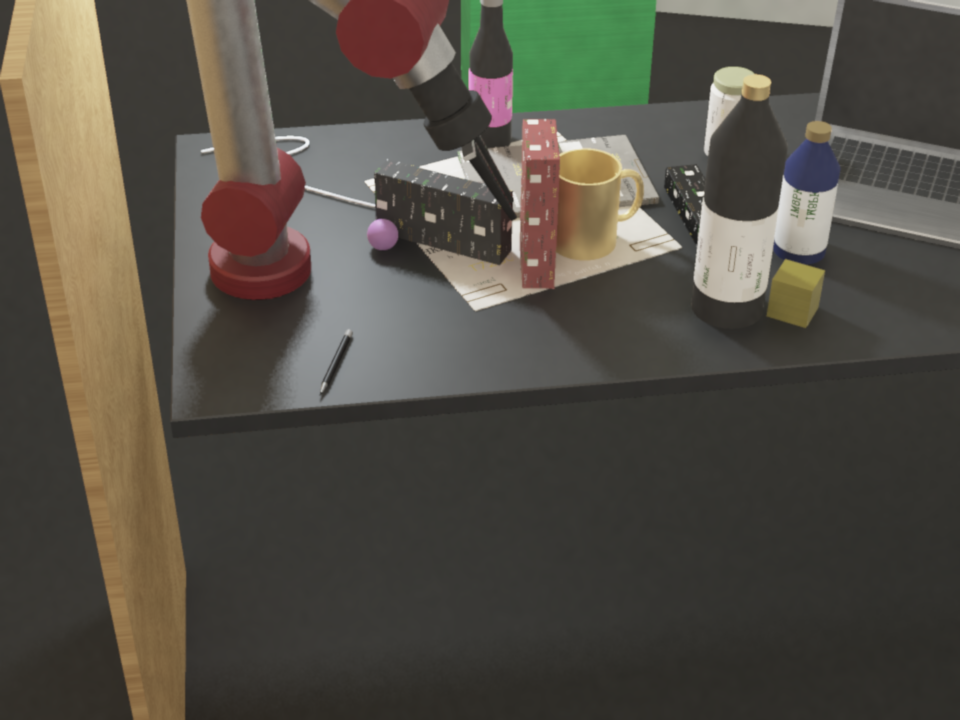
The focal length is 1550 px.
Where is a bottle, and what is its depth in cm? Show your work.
Position in the image: (493, 73)
Edge pixels: (469, 74), (512, 74)
Size in pixels = 512 − 469 = 43 px
Physical size ≈ 5.9 cm
Depth = focal length × physical size ÷ size in pixels = 1550 × 5.9 ÷ 43 = 212.7 cm
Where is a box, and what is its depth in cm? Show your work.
Position in the image: (443, 211)
Edge pixels: (375, 193), (511, 229)
Size in pixels = √((511 − 375)² + (229 − 193)²) = 141 px
Physical size ≈ 18.5 cm
Depth = focal length × physical size ÷ size in pixels = 1550 × 18.5 ÷ 141 = 203.4 cm
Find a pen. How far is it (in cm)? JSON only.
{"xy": [336, 360], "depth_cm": 180.2}
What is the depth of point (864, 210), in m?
2.052
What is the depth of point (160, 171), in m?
3.830
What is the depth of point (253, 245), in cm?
186.2
